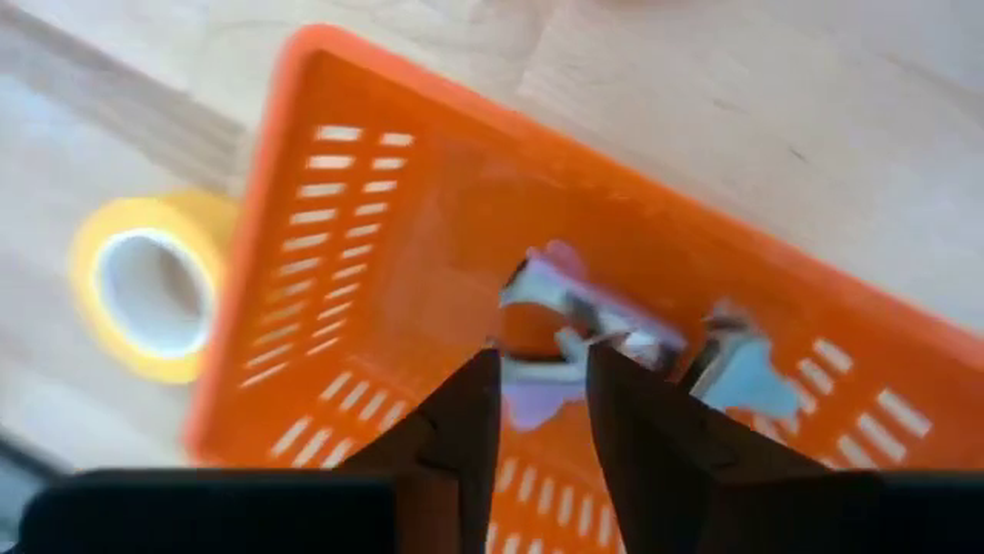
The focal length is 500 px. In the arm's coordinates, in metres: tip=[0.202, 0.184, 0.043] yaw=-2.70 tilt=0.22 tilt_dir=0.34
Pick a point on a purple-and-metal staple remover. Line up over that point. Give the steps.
Purple-and-metal staple remover: at (540, 371)
Spot straight below the gripper: (554, 315)
Gap right in the picture ≈ -0.003 m
Gap up in the picture ≈ -0.016 m
Picture right, in the arm's axes = (cos(yaw), sin(yaw)) = (cos(-2.70), sin(-2.70)) = (-0.904, -0.427)
Picture up, in the arm's axes = (-sin(yaw), cos(yaw)) = (0.427, -0.904)
Move = gap right × picture right + gap up × picture up = -0.003 × (-0.904, -0.427) + (-0.016) × (0.427, -0.904) = (-0.004, 0.016) m
Target = tip + move = (0.202, 0.184) + (-0.004, 0.016) = (0.198, 0.200) m
Length of the move = √((-0.004)² + 0.016²) = 0.016 m
Lined up before the move (within 0.02 m)? 0.016 < 0.02, so yes
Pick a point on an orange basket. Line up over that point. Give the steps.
Orange basket: at (385, 216)
Spot straight below the gripper: (554, 315)
Gap right in the picture ≈ -0.056 m
Gap up in the picture ≈ 0.021 m
Picture right, in the arm's axes = (cos(yaw), sin(yaw)) = (cos(-2.70), sin(-2.70)) = (-0.904, -0.427)
Picture up, in the arm's axes = (-sin(yaw), cos(yaw)) = (0.427, -0.904)
Move = gap right × picture right + gap up × picture up = -0.056 × (-0.904, -0.427) + 0.021 × (0.427, -0.904) = (0.060, 0.005) m
Target = tip + move = (0.202, 0.184) + (0.060, 0.005) = (0.262, 0.189) m
Length of the move = √(0.060² + 0.005²) = 0.060 m
Lined up before the move (within 0.02 m)? 0.060 ≥ 0.02, so no
